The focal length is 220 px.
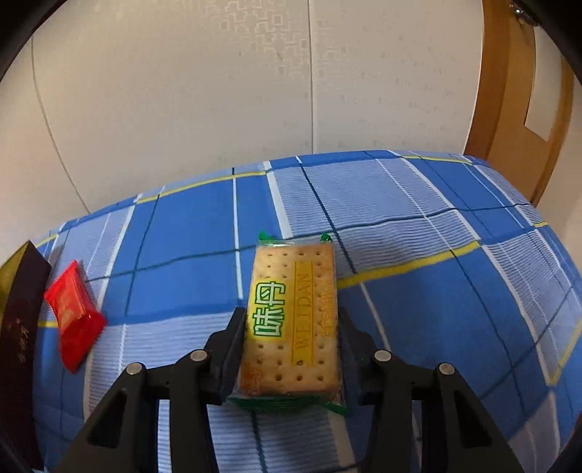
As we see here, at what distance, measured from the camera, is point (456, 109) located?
0.27m

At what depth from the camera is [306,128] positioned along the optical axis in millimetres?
275

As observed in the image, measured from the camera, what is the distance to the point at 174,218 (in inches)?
7.76

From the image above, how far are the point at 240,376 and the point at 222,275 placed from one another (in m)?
0.08

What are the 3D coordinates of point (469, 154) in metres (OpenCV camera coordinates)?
(0.409, -0.226, 0.349)

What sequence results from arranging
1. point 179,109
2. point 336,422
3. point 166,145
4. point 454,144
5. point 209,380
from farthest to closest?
point 454,144 → point 166,145 → point 179,109 → point 336,422 → point 209,380

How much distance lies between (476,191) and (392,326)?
0.24 metres

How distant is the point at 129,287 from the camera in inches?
5.79

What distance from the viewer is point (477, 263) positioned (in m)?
0.14

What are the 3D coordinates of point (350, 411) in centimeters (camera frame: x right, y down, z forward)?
(3.1, 8.1, 9.0)

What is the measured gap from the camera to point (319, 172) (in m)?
0.23

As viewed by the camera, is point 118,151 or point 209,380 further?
point 118,151

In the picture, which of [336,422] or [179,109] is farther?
[179,109]

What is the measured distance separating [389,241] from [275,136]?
21.3 cm

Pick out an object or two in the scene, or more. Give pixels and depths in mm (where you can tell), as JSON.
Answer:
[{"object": "blue checked cloth", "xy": [437, 284], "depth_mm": 134}, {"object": "wooden door", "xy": [517, 91]}, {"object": "yellow cracker packet", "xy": [293, 320], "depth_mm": 104}]

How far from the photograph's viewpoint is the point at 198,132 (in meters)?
0.24

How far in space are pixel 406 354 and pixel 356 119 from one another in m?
0.31

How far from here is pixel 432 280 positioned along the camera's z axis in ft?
0.45
